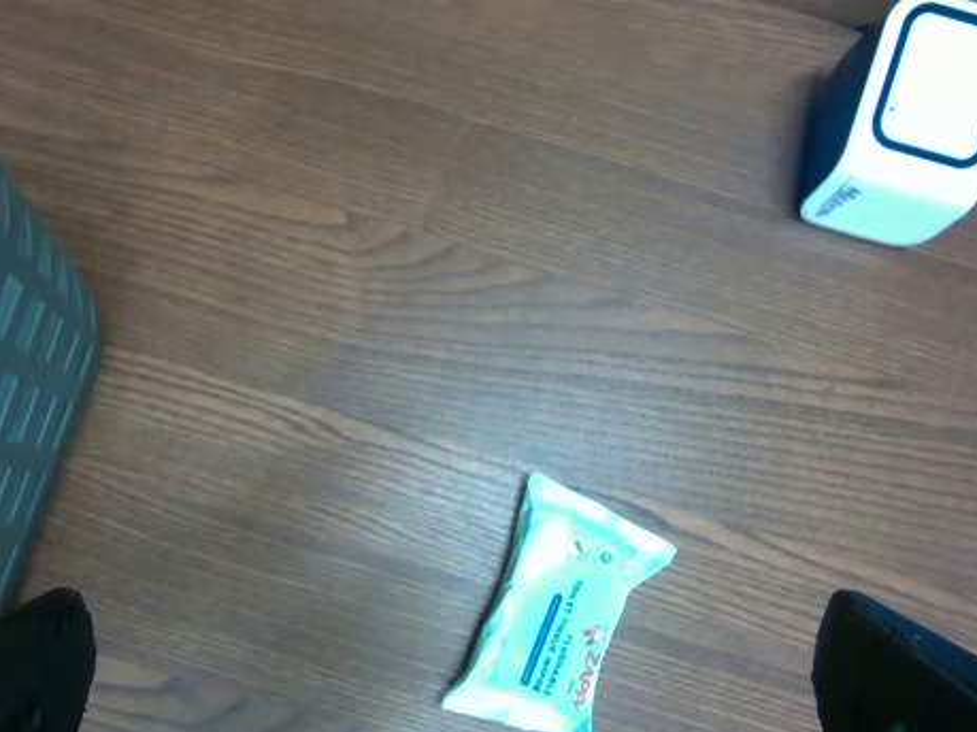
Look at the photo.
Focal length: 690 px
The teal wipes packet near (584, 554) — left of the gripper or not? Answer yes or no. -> no
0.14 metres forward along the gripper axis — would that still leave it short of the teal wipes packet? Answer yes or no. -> yes
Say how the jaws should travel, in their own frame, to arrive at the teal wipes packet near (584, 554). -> right 0.075 metres / down 0.173 metres / forward 0.224 metres
